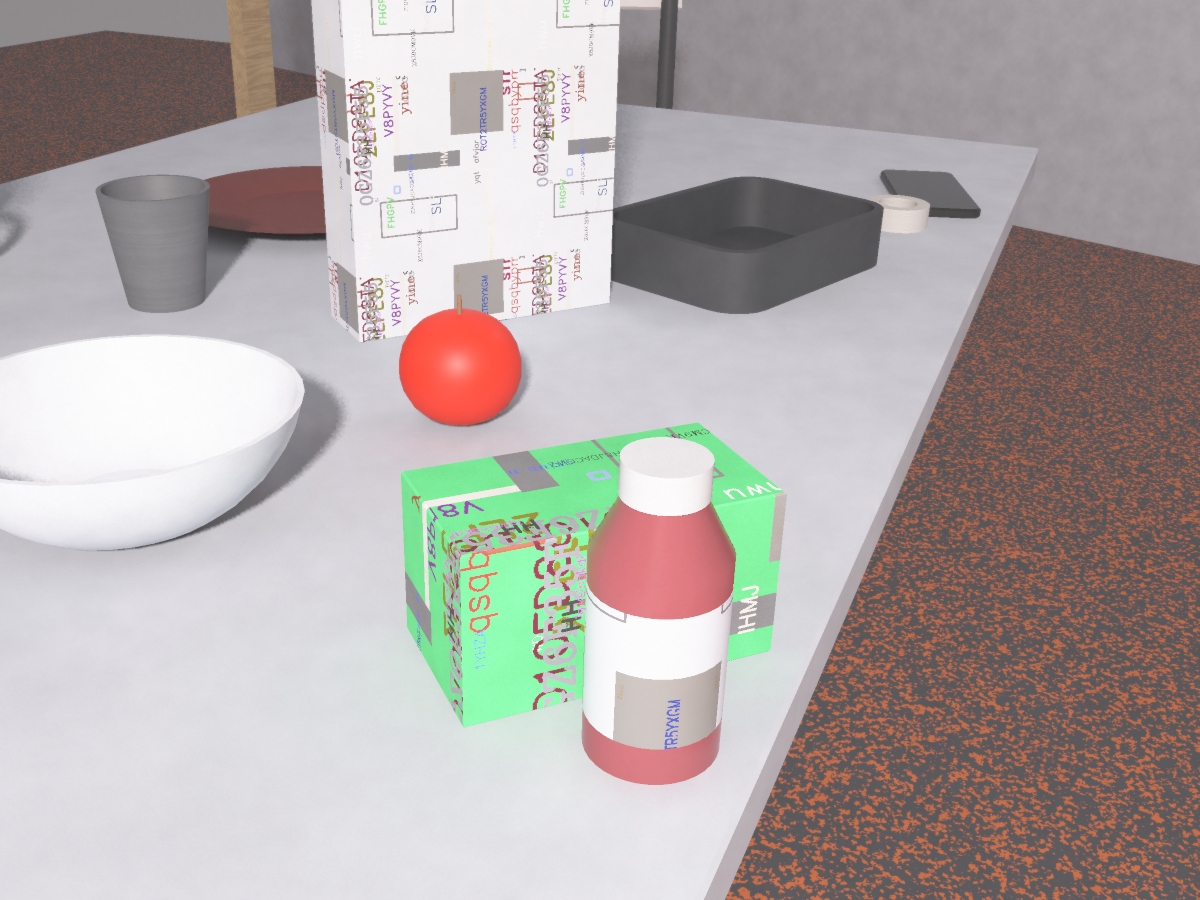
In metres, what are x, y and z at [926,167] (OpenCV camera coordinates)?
(0.327, -0.283, 1.277)

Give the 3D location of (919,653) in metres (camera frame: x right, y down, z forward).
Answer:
(0.414, 0.264, 1.651)

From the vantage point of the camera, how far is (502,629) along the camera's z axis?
0.441 metres

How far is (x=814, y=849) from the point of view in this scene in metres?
1.322

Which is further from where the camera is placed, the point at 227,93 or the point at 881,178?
the point at 227,93

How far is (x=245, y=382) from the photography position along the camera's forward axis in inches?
24.74

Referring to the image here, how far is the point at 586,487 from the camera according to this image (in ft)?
1.540

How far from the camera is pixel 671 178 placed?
1.202 m

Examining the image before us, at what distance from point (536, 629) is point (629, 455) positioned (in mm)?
82

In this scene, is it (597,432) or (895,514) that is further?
(895,514)

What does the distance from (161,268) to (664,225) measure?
372mm

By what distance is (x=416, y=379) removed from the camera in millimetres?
656

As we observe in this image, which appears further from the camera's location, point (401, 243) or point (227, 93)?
point (227, 93)

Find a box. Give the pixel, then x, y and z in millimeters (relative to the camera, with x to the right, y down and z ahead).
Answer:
(531,565), at (-23, 39, 435)

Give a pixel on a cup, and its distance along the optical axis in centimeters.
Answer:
(158, 239), 80.1 centimeters

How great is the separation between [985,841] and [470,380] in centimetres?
94.9

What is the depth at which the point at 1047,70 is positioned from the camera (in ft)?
11.074

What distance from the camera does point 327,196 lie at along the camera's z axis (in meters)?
0.790

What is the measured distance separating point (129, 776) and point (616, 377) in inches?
15.67
